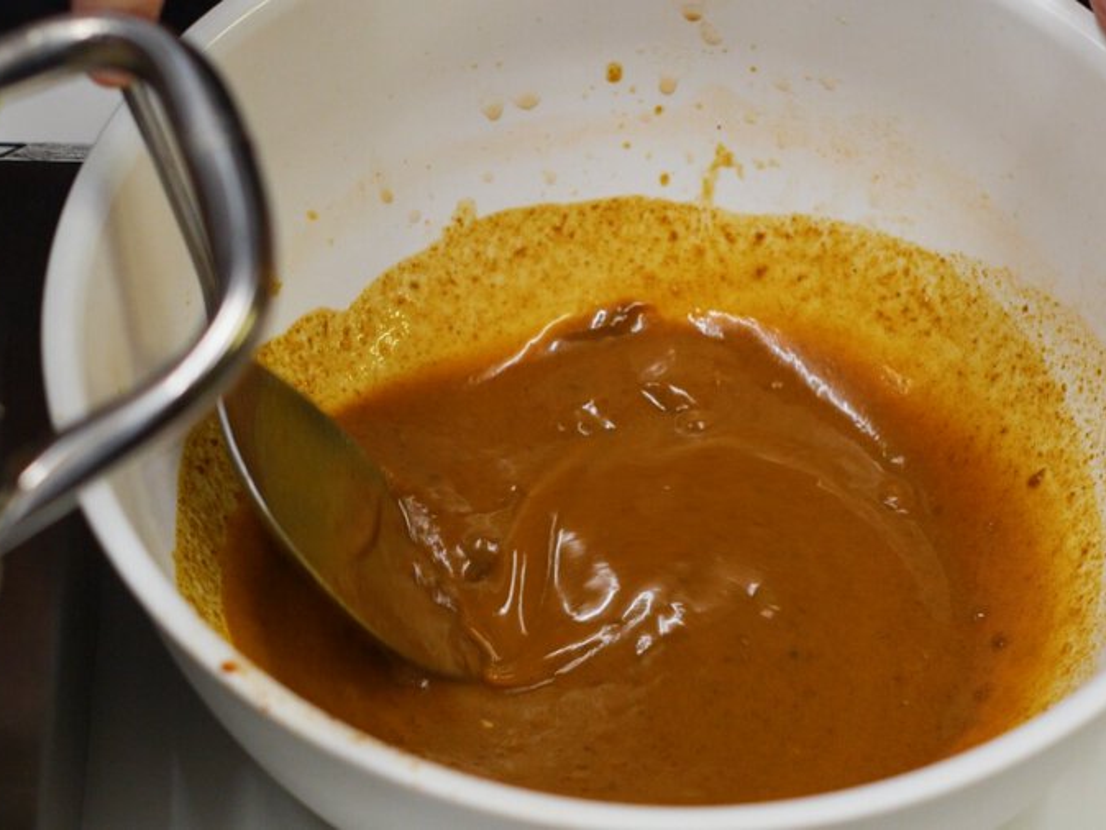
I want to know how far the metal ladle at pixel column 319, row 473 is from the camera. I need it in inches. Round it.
19 inches.
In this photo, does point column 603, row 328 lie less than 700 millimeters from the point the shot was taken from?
Yes.
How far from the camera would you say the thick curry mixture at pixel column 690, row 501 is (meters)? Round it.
0.51 meters.
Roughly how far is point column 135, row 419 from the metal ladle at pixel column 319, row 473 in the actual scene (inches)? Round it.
5 inches.
